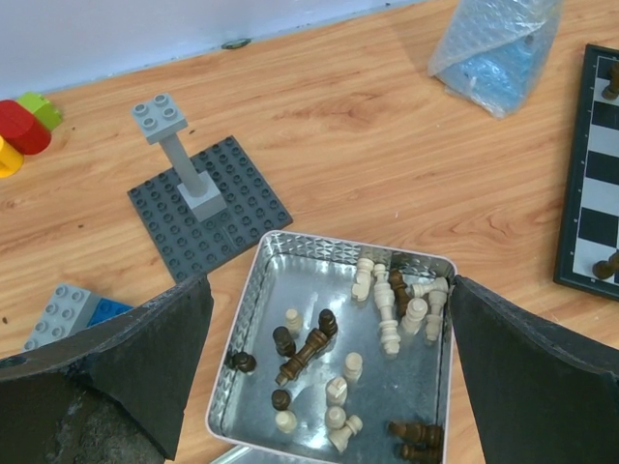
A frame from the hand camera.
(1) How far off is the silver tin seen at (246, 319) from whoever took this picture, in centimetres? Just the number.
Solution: 36.9
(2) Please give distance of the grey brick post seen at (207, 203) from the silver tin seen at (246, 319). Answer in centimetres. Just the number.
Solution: 11.8
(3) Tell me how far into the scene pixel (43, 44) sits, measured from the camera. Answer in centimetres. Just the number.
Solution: 50.1
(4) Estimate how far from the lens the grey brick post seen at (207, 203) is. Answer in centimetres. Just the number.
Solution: 40.7
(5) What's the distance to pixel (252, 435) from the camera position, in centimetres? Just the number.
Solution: 33.9
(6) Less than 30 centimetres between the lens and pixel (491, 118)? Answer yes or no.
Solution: no
